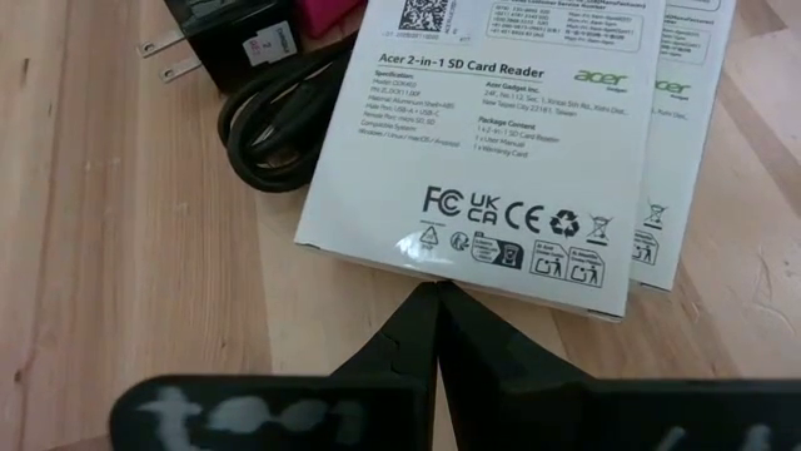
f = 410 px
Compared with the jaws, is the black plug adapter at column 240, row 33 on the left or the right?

Easy: left.

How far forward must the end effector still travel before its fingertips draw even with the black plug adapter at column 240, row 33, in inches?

2.4 in in the pointing direction.

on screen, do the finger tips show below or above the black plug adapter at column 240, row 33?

In the camera image, the finger tips are below the black plug adapter at column 240, row 33.

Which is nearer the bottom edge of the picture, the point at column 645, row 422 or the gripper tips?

The point at column 645, row 422 is nearer the bottom of the picture than the gripper tips.

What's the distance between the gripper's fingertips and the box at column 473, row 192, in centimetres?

It measures 3.0 cm.

